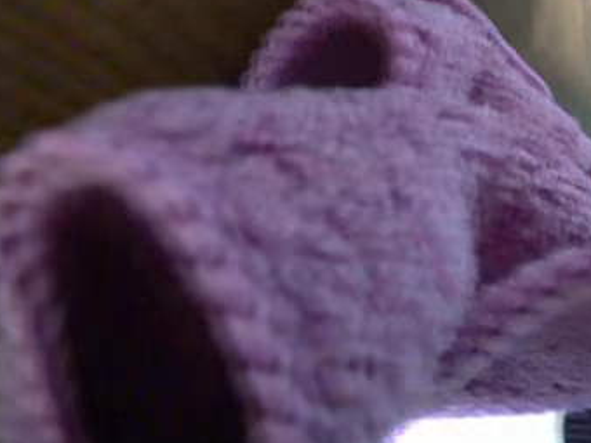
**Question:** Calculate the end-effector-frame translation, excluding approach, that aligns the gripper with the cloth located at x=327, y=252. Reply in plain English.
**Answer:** Slide 2mm to the left and 42mm up.

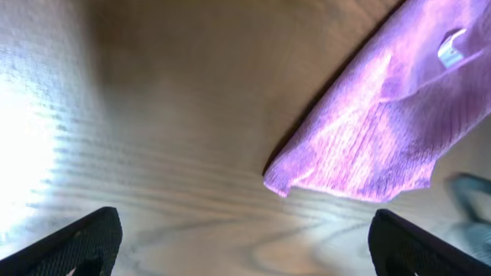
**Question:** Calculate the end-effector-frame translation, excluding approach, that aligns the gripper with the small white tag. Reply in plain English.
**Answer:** Slide 219mm to the right and 12mm up.

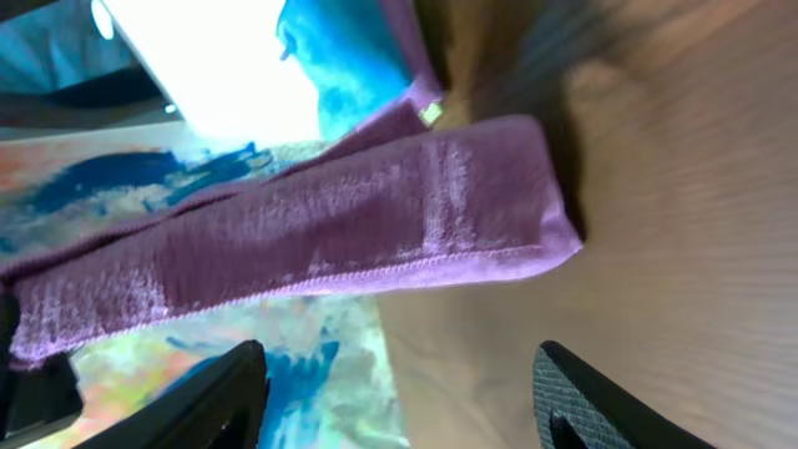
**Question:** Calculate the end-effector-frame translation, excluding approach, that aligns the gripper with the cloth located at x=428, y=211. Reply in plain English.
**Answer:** Slide 14mm to the right and 1mm up.

